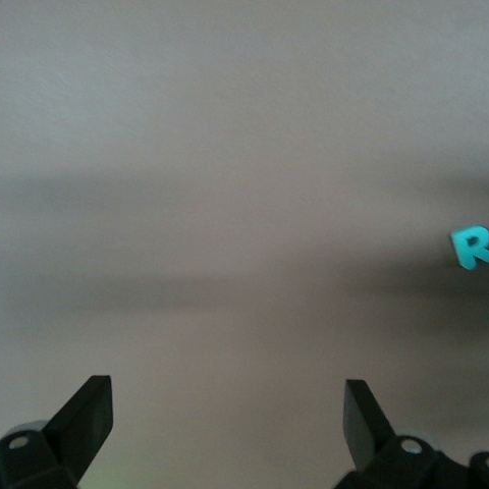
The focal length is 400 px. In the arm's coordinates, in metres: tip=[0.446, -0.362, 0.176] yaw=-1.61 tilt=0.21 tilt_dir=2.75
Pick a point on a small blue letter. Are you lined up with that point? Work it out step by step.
Small blue letter: pixel (471, 239)
Spot straight below the gripper: (257, 260)
Error right in the picture: about 0.175 m
Error up in the picture: about 0.020 m
Picture right, in the arm's axes = (cos(yaw), sin(yaw)) = (cos(-1.61), sin(-1.61)) = (-0.039, -0.999)
Picture up, in the arm's axes = (-sin(yaw), cos(yaw)) = (0.999, -0.039)
Move = error right * picture right + error up * picture up = 0.175 * (-0.039, -0.999) + 0.020 * (0.999, -0.039) = (0.013, -0.176) m
Goal = tip + move = (0.446, -0.362) + (0.013, -0.176) = (0.459, -0.538) m
Length of the move = sqrt(0.013^2 + (-0.176)^2) = 0.176 m
Lined up (within 0.02 m)? 0.176 >= 0.02, so no
